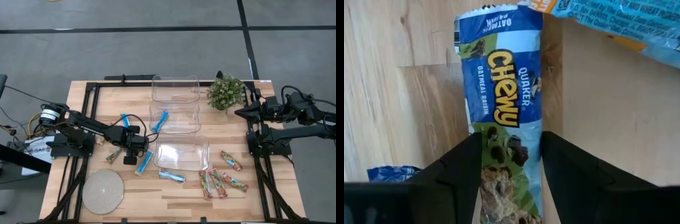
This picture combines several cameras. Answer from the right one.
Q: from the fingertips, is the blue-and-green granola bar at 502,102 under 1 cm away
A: No.
